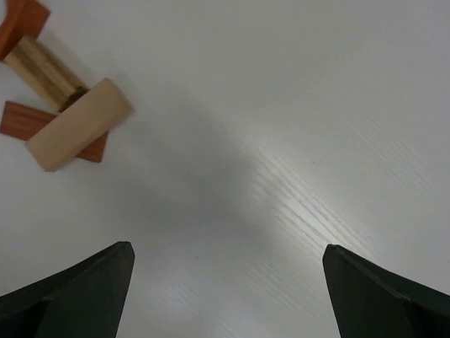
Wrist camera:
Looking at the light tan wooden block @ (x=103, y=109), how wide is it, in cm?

3.1 centimeters.

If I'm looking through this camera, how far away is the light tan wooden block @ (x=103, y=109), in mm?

266 millimeters.

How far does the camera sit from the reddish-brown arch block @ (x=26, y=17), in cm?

26.7 centimeters.

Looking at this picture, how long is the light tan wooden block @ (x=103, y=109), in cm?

9.0 centimeters.

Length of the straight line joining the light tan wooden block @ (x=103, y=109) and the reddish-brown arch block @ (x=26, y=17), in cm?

9.9 centimeters.

